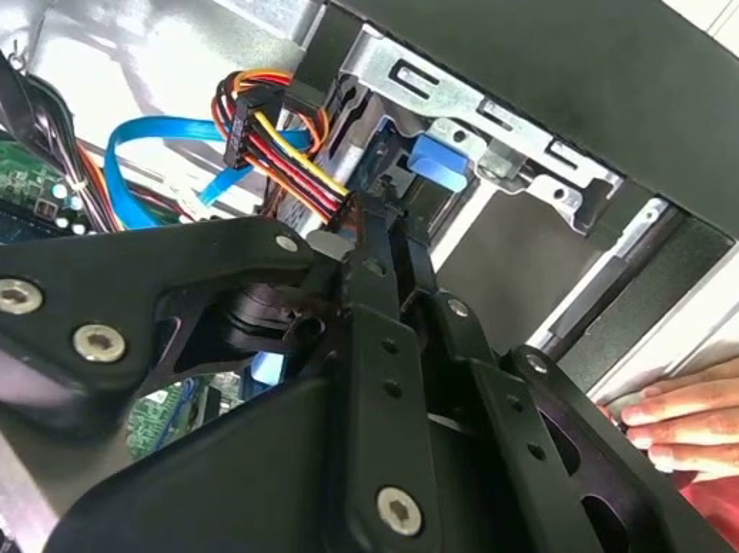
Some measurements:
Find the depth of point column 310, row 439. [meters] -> It's about 0.076 meters away.
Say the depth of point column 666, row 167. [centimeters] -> Around 14.9 centimeters.
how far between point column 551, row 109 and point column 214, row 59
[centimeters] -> About 20.5 centimeters.
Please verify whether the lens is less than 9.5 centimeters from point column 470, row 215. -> No
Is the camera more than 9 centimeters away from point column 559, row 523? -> No
